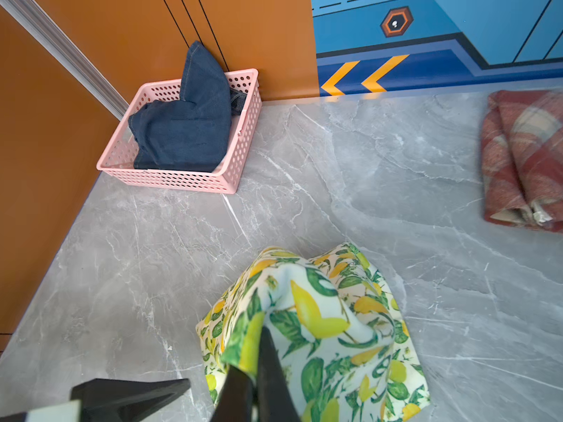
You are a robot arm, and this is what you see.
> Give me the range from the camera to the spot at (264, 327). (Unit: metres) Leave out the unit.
0.093
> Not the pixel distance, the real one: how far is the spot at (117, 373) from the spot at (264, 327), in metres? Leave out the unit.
0.450
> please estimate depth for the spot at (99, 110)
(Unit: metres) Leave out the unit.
0.633
